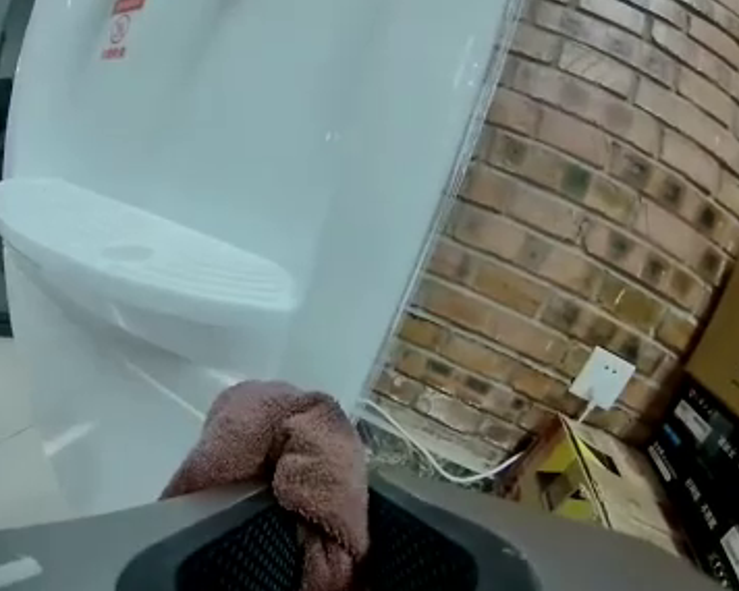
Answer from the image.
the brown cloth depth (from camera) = 83 mm
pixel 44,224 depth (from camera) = 89 mm
